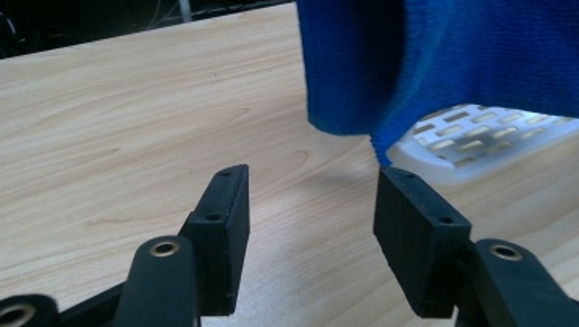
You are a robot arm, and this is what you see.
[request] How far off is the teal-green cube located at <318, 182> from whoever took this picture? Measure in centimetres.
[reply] not in view
[request] Point to the table, then give the depth in centimetres.
[reply] <105, 143>, 24.0 cm
